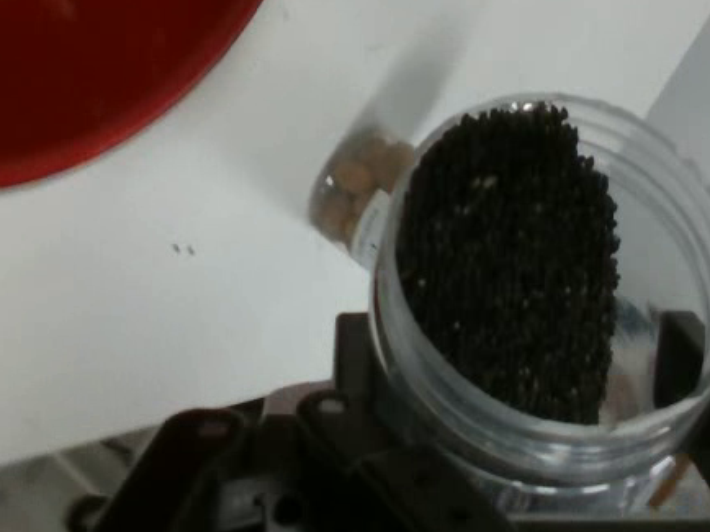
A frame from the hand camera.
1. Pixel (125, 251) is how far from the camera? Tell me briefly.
Relative to the camera, pixel (125, 251) sits at a depth of 38.6 cm.
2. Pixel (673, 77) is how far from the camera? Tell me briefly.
Relative to the camera, pixel (673, 77) sits at a depth of 97.0 cm.
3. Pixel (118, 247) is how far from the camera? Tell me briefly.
Relative to the camera, pixel (118, 247) sits at a depth of 38.2 cm.
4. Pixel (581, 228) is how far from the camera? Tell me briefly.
Relative to the camera, pixel (581, 228) sits at a depth of 18.7 cm.
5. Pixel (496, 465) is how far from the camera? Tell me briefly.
Relative to the camera, pixel (496, 465) sits at a depth of 15.7 cm.
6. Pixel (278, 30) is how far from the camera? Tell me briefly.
Relative to the camera, pixel (278, 30) sits at a depth of 37.9 cm.
